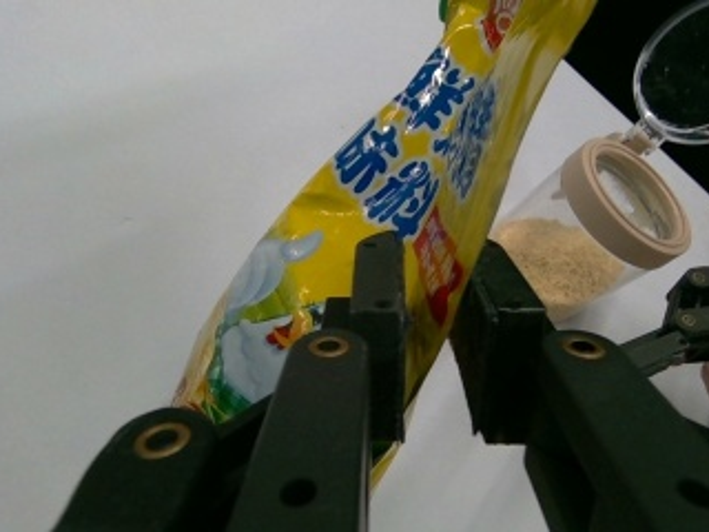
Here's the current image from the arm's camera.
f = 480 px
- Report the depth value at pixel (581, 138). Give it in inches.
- 18.1 inches.
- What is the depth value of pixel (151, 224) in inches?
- 9.2 inches.
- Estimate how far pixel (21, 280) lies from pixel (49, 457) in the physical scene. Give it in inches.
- 2.8 inches.
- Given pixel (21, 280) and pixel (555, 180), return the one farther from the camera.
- Pixel (555, 180).
